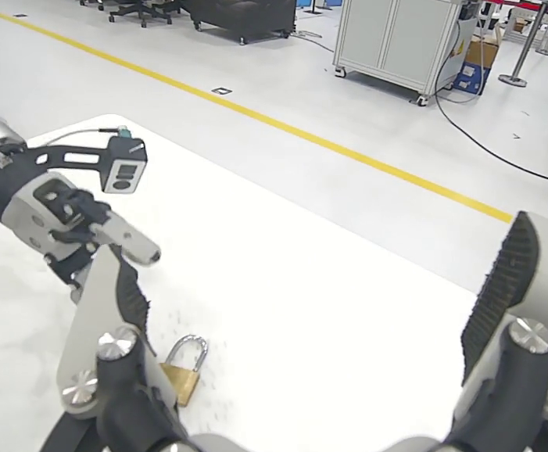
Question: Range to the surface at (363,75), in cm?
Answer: 361.0 cm

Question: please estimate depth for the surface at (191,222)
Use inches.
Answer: 23.2 in

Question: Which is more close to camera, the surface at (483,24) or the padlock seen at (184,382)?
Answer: The padlock seen at (184,382)

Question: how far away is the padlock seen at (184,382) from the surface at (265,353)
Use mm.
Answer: 91 mm

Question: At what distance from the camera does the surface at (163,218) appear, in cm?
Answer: 59.0 cm

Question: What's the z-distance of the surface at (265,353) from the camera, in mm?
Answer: 422 mm

